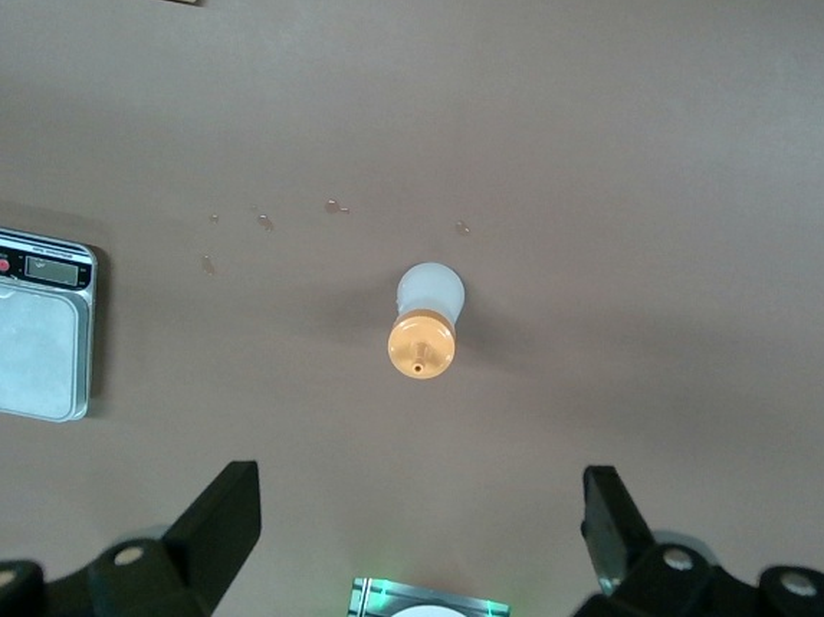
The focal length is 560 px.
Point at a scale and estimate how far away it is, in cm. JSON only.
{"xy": [46, 272], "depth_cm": 57.6}
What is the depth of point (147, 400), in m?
0.63
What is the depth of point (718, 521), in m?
0.65
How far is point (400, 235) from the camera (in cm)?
58.1
